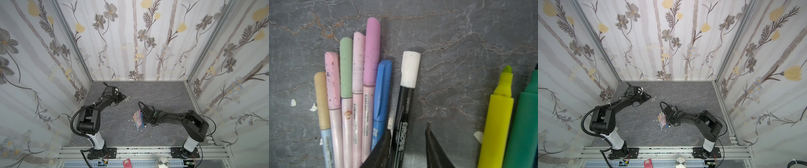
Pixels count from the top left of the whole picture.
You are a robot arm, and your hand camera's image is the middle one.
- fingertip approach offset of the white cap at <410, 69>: 2 centimeters
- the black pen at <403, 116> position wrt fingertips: 0 centimeters left, 2 centimeters up, 1 centimeter forward
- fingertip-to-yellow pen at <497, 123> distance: 8 centimeters
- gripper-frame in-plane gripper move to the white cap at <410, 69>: 0 centimeters right, 6 centimeters up
